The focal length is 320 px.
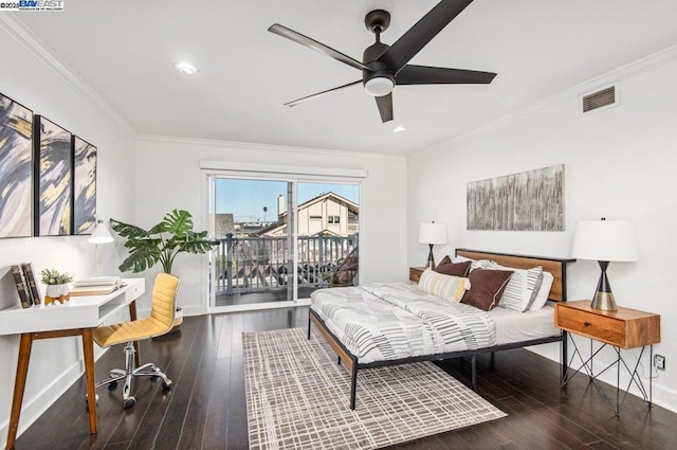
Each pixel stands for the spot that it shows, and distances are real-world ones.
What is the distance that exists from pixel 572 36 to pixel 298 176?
3.88m

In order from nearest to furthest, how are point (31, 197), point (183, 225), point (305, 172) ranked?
1. point (31, 197)
2. point (183, 225)
3. point (305, 172)

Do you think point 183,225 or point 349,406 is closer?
point 349,406

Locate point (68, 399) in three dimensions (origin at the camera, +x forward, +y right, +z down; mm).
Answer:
(2461, -2088, 1348)

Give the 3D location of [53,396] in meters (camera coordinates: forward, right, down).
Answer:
(2.43, -2.18, 1.31)

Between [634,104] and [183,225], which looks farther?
[183,225]

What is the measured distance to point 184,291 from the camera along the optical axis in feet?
15.5

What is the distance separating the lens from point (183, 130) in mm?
4344

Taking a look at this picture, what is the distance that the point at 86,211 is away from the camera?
3.04 meters

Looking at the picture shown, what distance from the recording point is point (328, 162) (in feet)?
18.0

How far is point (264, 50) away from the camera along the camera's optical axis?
236 cm

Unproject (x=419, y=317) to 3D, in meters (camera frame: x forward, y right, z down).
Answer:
(2.71, 0.69, 0.78)

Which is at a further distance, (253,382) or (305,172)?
(305,172)

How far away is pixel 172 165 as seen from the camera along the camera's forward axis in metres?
4.70

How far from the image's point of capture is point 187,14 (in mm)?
1958

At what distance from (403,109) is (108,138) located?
11.0 feet

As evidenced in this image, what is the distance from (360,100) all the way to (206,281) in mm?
3441

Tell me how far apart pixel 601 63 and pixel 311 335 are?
3.79m

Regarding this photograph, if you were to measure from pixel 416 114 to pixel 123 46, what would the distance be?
2.84 meters

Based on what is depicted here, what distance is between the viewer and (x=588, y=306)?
8.55ft

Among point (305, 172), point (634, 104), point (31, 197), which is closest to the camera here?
point (31, 197)

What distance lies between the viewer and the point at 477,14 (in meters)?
1.95

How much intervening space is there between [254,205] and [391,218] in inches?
97.3
